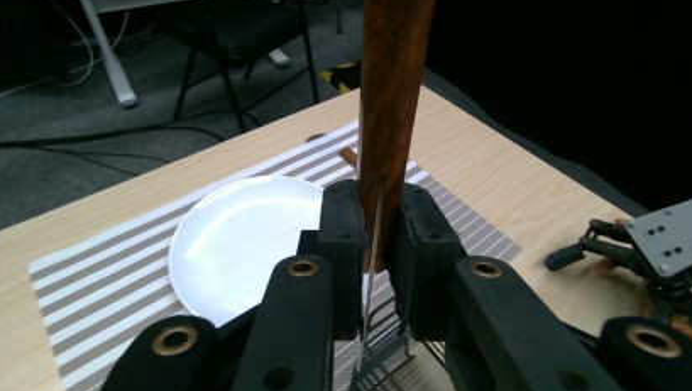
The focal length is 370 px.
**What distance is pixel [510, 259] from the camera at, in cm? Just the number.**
42.0

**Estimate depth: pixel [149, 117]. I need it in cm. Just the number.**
152.3

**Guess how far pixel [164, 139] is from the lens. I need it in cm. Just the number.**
143.9

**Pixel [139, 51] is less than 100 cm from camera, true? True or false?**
False

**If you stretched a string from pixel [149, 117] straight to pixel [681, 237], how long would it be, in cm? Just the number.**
168.5

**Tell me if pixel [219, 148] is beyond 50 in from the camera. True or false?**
False

